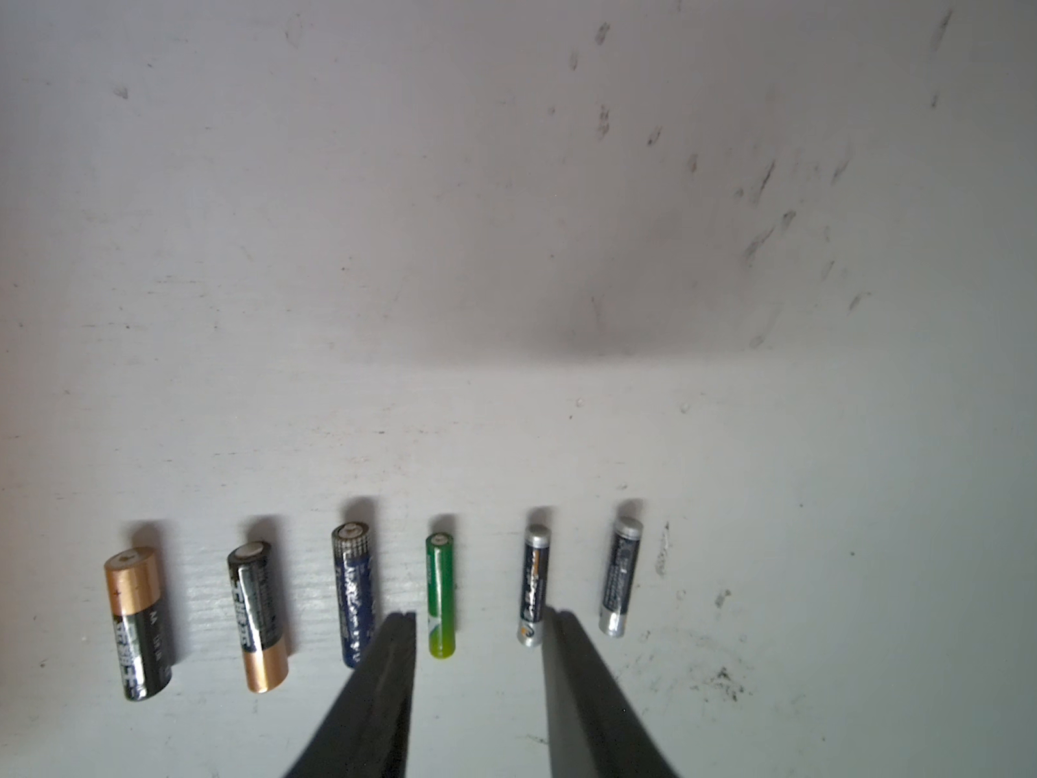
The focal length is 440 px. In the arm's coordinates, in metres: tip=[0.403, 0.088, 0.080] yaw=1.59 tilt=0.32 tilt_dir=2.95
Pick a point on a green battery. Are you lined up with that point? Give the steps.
Green battery: at (442, 627)
Going straight down, the gripper lands at: (463, 503)
Error right in the picture: about -0.008 m
Error up in the picture: about -0.042 m
Picture right, in the arm's axes = (cos(yaw), sin(yaw)) = (cos(1.59), sin(1.59)) = (-0.019, 1.000)
Picture up, in the arm's axes = (-sin(yaw), cos(yaw)) = (-1.000, -0.019)
Move = error right * picture right + error up * picture up = -0.008 * (-0.019, 1.000) + (-0.042) * (-1.000, -0.019) = (0.042, -0.007) m
New position = tip + move = (0.403, 0.088) + (0.042, -0.007) = (0.445, 0.081) m
Length of the move = sqrt(0.042^2 + (-0.007)^2) = 0.043 m
Lined up (within 0.02 m)? 0.043 >= 0.02, so no
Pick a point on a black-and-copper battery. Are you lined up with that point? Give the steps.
Black-and-copper battery: at (135, 590)
Going straight down, the gripper lands at: (463, 503)
Error right in the picture: about -0.110 m
Error up in the picture: about -0.022 m
Picture right, in the arm's axes = (cos(yaw), sin(yaw)) = (cos(1.59), sin(1.59)) = (-0.019, 1.000)
Picture up, in the arm's axes = (-sin(yaw), cos(yaw)) = (-1.000, -0.019)
Move = error right * picture right + error up * picture up = -0.110 * (-0.019, 1.000) + (-0.022) * (-1.000, -0.019) = (0.024, -0.110) m
New position = tip + move = (0.403, 0.088) + (0.024, -0.110) = (0.427, -0.022) m
Length of the move = sqrt(0.024^2 + (-0.110)^2) = 0.113 m
Lined up (within 0.02 m)? 0.113 >= 0.02, so no
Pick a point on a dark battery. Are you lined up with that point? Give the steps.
Dark battery: at (627, 530)
Going straight down, the gripper lands at: (463, 503)
Error right in the picture: about 0.061 m
Error up in the picture: about -0.009 m
Picture right, in the arm's axes = (cos(yaw), sin(yaw)) = (cos(1.59), sin(1.59)) = (-0.019, 1.000)
Picture up, in the arm's axes = (-sin(yaw), cos(yaw)) = (-1.000, -0.019)
Move = error right * picture right + error up * picture up = 0.061 * (-0.019, 1.000) + (-0.009) * (-1.000, -0.019) = (0.008, 0.061) m
New position = tip + move = (0.403, 0.088) + (0.008, 0.061) = (0.411, 0.149) m
Length of the move = sqrt(0.008^2 + 0.061^2) = 0.062 m
Lined up (within 0.02 m)? 0.062 >= 0.02, so no
